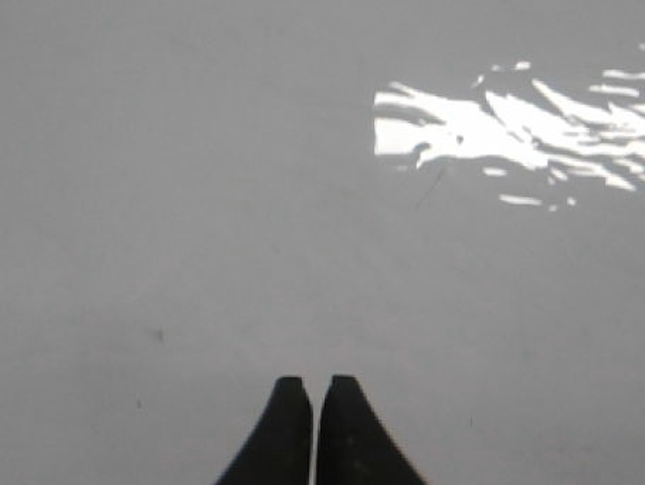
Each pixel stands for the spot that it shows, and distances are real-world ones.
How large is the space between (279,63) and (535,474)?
0.409ft

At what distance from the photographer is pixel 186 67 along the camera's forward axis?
19.6 cm

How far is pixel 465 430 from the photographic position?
166 millimetres

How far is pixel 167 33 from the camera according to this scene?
0.655 feet

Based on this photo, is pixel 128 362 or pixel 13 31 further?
pixel 13 31

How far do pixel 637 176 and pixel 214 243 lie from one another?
0.363 ft

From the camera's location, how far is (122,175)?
18.5cm

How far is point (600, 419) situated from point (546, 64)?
0.09 meters

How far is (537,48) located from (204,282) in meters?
0.11

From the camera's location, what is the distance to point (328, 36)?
0.20m

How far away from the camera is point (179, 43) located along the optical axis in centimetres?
19.8

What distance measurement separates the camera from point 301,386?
109 millimetres

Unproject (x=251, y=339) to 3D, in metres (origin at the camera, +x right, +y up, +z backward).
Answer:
(-0.017, -0.024, -0.172)

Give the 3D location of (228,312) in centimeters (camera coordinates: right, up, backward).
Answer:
(-2.3, -1.7, -17.4)

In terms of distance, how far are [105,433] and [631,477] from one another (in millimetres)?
122

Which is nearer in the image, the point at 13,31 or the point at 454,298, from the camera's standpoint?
the point at 454,298

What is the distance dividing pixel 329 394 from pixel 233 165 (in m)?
0.10

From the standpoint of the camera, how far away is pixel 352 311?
0.568 ft

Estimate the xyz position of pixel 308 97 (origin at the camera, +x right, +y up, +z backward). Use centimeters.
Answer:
(-0.4, 4.0, -19.2)

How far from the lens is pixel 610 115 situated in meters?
0.19
